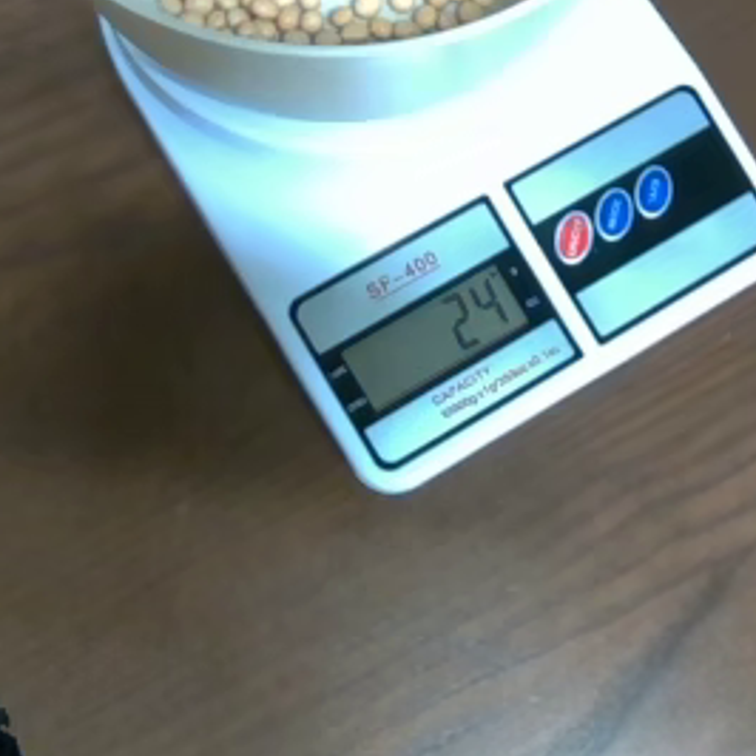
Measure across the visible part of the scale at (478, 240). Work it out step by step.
Physical size ≈ 15.1 cm
Edges: (237, 272), (661, 17)
Size in pixels = √((661 - 237)² + (272 - 17)²) = 495 px
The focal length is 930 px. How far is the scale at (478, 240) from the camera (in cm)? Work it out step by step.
Distance = focal length × physical size / size in pixels = 930 × 15.1 / 495 = 28.4 cm
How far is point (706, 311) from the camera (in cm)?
28.6
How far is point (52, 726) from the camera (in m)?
0.254
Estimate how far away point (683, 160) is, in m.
0.276
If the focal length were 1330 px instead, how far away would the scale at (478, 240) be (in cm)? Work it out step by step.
Distance = focal length × physical size / size in pixels = 1330 × 15.1 / 495 = 40.6 cm
